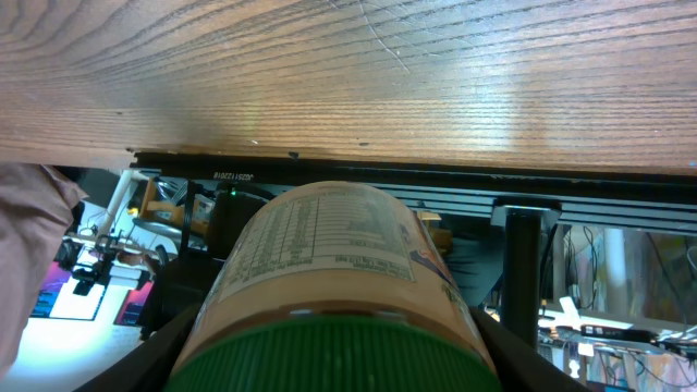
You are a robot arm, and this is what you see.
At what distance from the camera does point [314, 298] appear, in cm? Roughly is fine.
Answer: 6 cm
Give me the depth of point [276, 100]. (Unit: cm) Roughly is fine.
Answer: 24 cm
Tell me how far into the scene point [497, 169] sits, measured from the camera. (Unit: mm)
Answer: 259 mm
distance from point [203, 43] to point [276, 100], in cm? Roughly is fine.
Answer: 6 cm
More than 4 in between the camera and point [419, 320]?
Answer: no
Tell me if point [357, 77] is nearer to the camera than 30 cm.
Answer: yes
